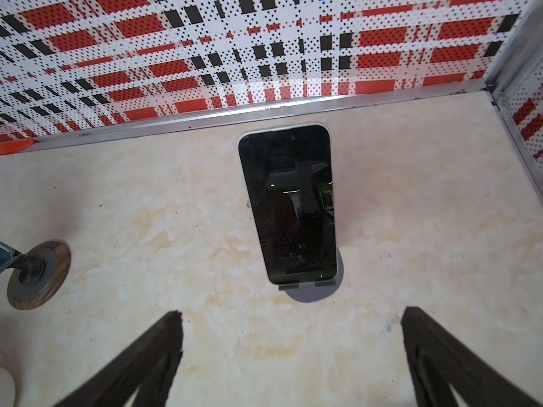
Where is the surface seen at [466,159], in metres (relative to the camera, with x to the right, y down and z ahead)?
(0.276, -0.058, 0.296)

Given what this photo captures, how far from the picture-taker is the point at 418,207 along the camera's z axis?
288mm

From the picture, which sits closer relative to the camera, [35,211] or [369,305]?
[369,305]

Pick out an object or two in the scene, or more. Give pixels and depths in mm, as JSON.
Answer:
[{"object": "black slab phone", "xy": [290, 204], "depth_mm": 193}]

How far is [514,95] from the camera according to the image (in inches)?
13.31

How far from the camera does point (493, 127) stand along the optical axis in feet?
0.998

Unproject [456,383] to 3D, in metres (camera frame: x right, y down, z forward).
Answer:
(0.054, 0.049, 0.062)

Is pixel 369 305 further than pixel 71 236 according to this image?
No

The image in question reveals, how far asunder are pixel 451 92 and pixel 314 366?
448mm

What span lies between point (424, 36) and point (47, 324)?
2.202 ft

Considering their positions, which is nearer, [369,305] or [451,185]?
[369,305]

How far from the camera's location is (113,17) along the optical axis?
346 mm

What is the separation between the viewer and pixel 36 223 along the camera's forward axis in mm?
430

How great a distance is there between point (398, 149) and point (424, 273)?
0.168 metres

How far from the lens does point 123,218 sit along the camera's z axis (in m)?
0.392

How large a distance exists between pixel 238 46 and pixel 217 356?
1.377 feet

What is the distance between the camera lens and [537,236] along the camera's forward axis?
0.795 ft

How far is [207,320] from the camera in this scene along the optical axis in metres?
0.299
